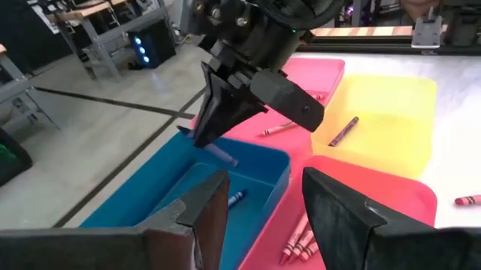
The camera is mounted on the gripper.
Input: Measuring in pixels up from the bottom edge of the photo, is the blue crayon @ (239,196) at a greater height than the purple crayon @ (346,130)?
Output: No.
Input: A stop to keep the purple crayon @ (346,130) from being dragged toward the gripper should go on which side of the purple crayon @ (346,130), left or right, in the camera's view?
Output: Left.
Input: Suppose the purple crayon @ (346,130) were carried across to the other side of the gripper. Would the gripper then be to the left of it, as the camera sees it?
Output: No.
